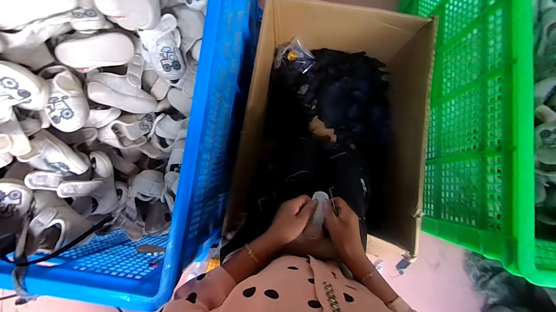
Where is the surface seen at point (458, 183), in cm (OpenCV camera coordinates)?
(42.0, 6.4, 57.6)

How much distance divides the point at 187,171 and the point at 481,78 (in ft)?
2.034

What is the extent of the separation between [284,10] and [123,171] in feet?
2.192

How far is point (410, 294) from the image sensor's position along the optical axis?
2.940 feet

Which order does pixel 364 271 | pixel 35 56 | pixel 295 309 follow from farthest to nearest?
pixel 35 56 → pixel 364 271 → pixel 295 309

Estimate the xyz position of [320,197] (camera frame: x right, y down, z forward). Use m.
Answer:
(0.085, 0.083, 0.495)

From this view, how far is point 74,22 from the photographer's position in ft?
1.685

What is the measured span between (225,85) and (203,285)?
418mm

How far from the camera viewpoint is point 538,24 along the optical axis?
0.930 m

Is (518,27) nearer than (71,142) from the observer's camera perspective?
Yes

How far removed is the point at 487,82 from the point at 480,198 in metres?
0.234

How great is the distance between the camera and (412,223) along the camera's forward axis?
659 mm

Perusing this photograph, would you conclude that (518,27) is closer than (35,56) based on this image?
Yes

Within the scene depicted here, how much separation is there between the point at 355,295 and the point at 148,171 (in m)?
0.538

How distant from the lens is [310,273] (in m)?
0.366

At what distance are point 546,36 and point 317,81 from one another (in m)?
0.847

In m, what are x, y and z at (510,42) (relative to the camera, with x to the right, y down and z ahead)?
(0.426, -0.208, 0.458)

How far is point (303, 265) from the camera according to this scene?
0.398 m

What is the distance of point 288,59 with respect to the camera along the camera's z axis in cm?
92.7

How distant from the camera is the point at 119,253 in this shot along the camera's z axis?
52.6 centimetres

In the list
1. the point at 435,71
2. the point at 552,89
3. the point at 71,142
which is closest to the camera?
the point at 71,142

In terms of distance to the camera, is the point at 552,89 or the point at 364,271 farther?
the point at 552,89

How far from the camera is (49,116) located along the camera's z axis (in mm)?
498
